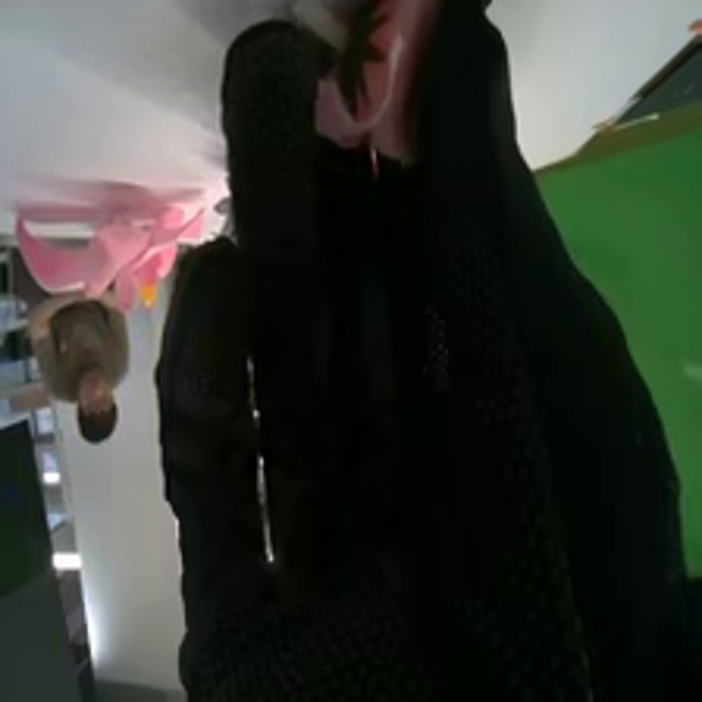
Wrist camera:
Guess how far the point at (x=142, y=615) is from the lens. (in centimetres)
I'd estimate 297.9cm.
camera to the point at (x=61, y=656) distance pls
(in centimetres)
Somewhere near 62.9cm.
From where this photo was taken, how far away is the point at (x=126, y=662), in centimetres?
It's roughly 303.6cm from the lens.
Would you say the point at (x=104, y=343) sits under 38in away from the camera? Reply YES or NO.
NO.
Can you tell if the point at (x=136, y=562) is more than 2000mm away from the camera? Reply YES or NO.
YES.
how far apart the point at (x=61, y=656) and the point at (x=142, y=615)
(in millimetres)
Approximately 2841mm.
